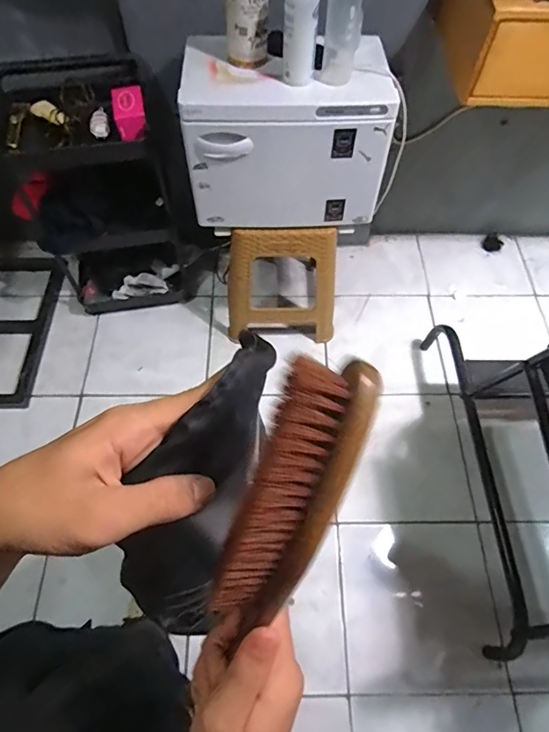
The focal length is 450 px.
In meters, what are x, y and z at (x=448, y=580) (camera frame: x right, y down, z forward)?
(0.470, 0.578, 1.220)

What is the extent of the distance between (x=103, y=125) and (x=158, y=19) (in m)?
0.302

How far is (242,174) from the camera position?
104.9 centimetres

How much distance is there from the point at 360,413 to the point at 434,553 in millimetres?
1255

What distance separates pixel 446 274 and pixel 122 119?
1.213 metres

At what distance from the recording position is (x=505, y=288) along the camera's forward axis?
167.5cm

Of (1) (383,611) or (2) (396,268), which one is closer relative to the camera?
(1) (383,611)

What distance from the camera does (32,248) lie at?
1.716m

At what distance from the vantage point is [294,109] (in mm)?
929

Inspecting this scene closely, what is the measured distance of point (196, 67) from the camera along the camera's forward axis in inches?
38.62

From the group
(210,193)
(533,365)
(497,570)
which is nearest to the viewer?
(533,365)

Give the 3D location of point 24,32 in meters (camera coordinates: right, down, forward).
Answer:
(-0.680, -0.910, 1.233)

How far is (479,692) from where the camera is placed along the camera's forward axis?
1090 mm

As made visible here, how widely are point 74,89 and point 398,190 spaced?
1.041 m

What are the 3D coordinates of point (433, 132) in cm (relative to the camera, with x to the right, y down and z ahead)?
(48.4, -71.4, 137.9)

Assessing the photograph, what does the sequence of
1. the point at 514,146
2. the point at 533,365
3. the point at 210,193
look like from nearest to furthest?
the point at 533,365 < the point at 210,193 < the point at 514,146

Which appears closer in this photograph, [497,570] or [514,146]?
[497,570]

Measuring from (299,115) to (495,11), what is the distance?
403 millimetres

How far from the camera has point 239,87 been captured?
0.963m

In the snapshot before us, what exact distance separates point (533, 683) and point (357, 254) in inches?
55.59

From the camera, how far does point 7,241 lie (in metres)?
1.732

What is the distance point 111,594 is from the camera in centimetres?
118.9

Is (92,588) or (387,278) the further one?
(387,278)
